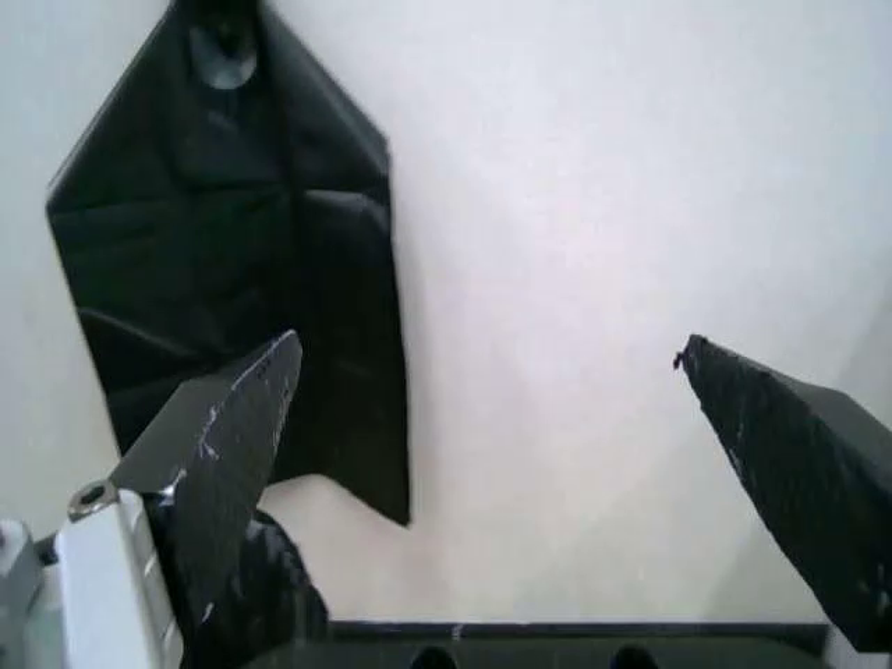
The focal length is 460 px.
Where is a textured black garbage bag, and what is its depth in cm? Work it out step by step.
Location: (220, 216)
Edge pixels: (68, 279), (391, 253)
Size in pixels = √((391 - 68)² + (279 - 253)²) = 324 px
True size ≈ 26.9 cm
Distance = focal length · true size / size in pixels = 460 · 26.9 / 324 = 38.2 cm
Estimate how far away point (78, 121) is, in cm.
40.5
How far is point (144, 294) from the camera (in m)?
0.396
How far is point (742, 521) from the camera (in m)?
0.473
